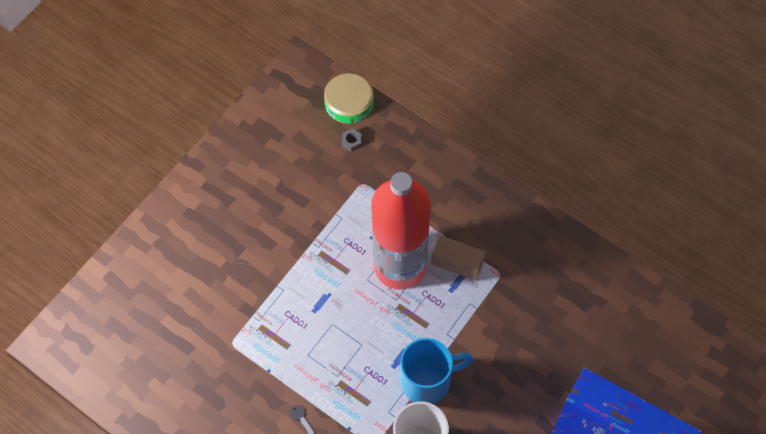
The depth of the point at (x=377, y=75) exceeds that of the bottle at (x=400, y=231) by 4.3 ft.
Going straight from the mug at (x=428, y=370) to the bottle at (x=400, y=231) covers 0.9 ft.
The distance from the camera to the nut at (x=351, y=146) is 7.1 ft.
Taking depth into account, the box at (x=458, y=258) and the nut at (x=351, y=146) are 0.9 ft apart.
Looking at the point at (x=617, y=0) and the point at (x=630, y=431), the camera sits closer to the point at (x=630, y=431).
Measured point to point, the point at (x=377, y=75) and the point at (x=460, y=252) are 3.9 ft apart.
